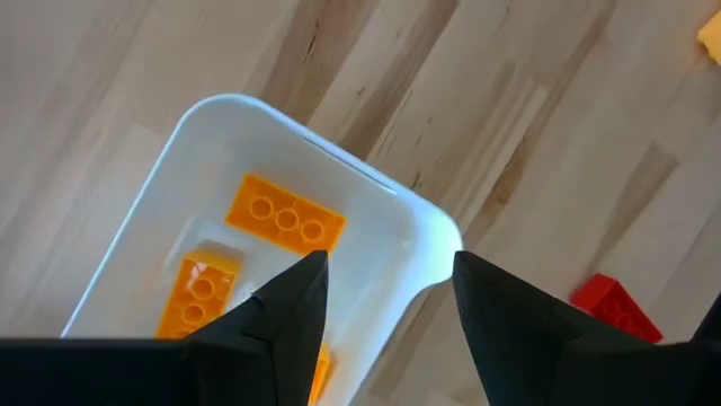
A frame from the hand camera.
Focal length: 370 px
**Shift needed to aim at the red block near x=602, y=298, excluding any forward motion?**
16.3 centimetres right and 9.7 centimetres down

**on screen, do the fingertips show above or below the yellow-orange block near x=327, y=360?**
above

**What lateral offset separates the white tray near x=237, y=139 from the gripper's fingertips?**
9.0 centimetres left

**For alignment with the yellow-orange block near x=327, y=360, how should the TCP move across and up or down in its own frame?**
3.5 centimetres left and 12.6 centimetres down

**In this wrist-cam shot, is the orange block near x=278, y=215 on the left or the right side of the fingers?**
left

